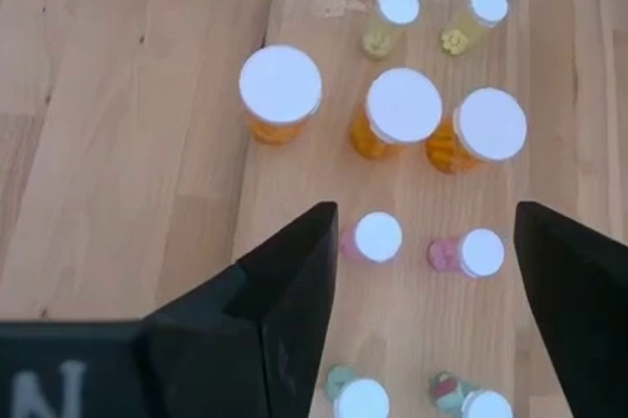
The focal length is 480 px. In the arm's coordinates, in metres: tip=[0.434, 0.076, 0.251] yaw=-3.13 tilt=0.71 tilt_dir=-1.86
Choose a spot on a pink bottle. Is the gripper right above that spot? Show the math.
Pink bottle: pixel (469, 254)
Spot straight below the gripper: (302, 282)
Gap right in the image ≈ 0.083 m
Gap up in the image ≈ 0.011 m
Image right, in the arm's axes = (cos(yaw), sin(yaw)) = (cos(-3.13), sin(-3.13)) = (-1.000, -0.012)
Image up, in the arm's axes = (-sin(yaw), cos(yaw)) = (0.012, -1.000)
Move = gap right · image right + gap up · image up = 0.083 · (-1.000, -0.012) + 0.011 · (0.012, -1.000) = (-0.083, -0.012) m
Target = tip + move = (0.434, 0.076) + (-0.083, -0.012) = (0.351, 0.064) m
Distance to move = √((-0.083)² + (-0.012)²) = 0.084 m
Lined up (within 0.02 m)? 0.084 ≥ 0.02, so no
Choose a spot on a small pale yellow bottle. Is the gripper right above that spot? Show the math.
Small pale yellow bottle: pixel (482, 14)
Spot straight below the gripper: (302, 282)
Gap right in the image ≈ 0.099 m
Gap up in the image ≈ 0.167 m
Image right, in the arm's axes = (cos(yaw), sin(yaw)) = (cos(-3.13), sin(-3.13)) = (-1.000, -0.012)
Image up, in the arm's axes = (-sin(yaw), cos(yaw)) = (0.012, -1.000)
Move = gap right · image right + gap up · image up = 0.099 · (-1.000, -0.012) + 0.167 · (0.012, -1.000) = (-0.097, -0.168) m
Target = tip + move = (0.434, 0.076) + (-0.097, -0.168) = (0.337, -0.092) m
Distance to move = √((-0.097)² + (-0.168)²) = 0.194 m
Lined up (within 0.02 m)? 0.194 ≥ 0.02, so no
